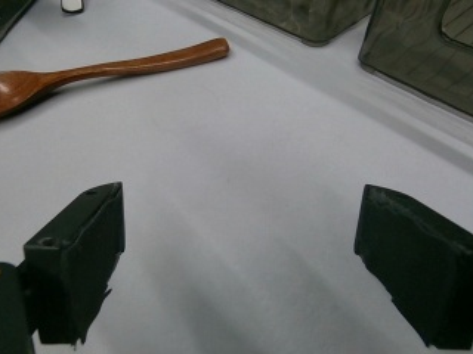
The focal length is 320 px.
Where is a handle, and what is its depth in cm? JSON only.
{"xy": [209, 50], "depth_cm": 20.1}
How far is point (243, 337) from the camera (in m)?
0.108
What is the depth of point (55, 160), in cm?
16.8
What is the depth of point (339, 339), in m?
0.104
